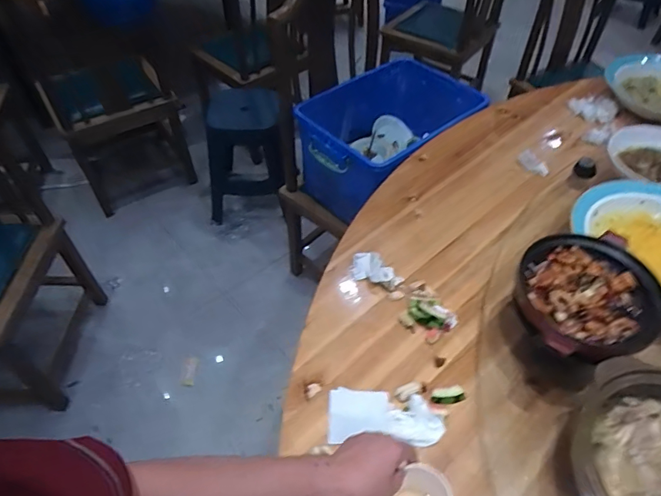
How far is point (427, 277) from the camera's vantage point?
2.945 feet

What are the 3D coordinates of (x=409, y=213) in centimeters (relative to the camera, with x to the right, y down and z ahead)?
(17.1, -7.4, 101.1)

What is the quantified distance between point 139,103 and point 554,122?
1392mm

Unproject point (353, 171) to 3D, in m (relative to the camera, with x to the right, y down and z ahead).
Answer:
(0.059, -0.192, 1.180)

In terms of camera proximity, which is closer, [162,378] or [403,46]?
[162,378]

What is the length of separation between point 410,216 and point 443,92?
2.253ft

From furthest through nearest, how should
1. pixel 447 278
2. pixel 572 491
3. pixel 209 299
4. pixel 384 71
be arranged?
pixel 209 299
pixel 384 71
pixel 447 278
pixel 572 491

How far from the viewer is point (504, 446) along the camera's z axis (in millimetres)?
693

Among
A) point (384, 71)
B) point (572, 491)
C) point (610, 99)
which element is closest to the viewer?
point (572, 491)

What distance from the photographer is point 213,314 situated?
1.664m

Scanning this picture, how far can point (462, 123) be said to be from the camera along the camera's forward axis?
124.2cm

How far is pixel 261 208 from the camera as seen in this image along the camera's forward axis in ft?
6.418

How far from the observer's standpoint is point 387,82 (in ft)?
4.748

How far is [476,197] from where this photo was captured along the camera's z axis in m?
1.046

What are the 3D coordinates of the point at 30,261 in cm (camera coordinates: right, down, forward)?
(-78.3, 3.6, 122.3)

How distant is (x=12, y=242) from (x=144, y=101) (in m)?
0.720

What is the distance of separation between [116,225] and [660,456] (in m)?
1.885

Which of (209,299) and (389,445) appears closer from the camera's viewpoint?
(389,445)

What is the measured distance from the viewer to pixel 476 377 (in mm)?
763

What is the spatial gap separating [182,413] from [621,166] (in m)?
1.368

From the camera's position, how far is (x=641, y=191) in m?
0.939

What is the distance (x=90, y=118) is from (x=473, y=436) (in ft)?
5.113

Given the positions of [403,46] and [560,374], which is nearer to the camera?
[560,374]
